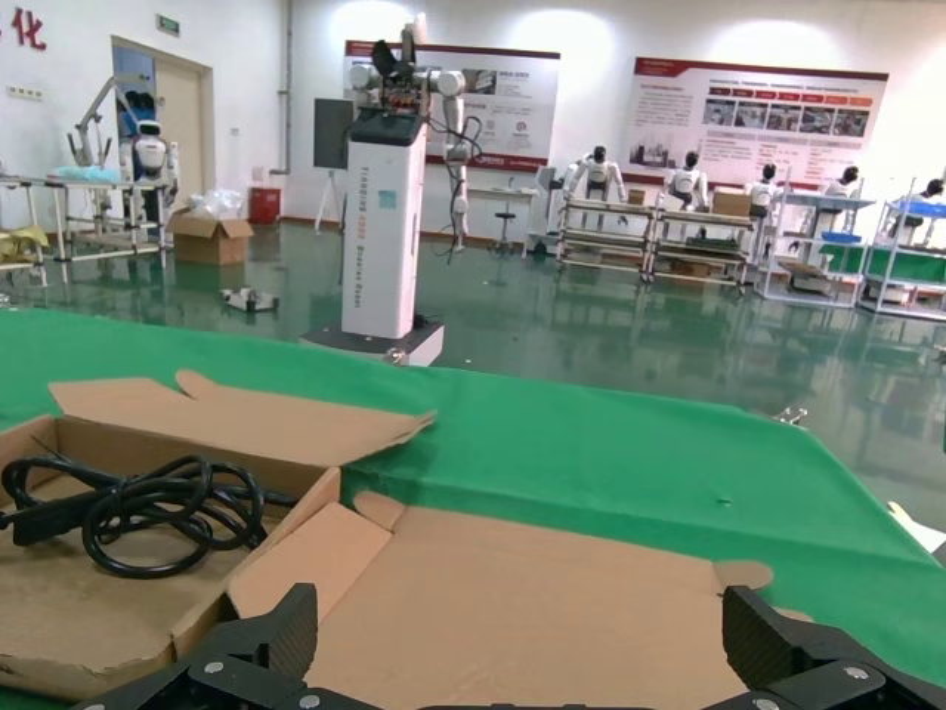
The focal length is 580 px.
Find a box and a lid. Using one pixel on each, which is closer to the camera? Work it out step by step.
Box: pixel (201, 240), depth ≈ 507.0 cm
Lid: pixel (281, 428), depth ≈ 54.4 cm
Compare the depths: 54.4 < 507.0
Closer to the camera: lid
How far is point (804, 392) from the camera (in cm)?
329.3
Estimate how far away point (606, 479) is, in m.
0.56
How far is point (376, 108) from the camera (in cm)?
263.5
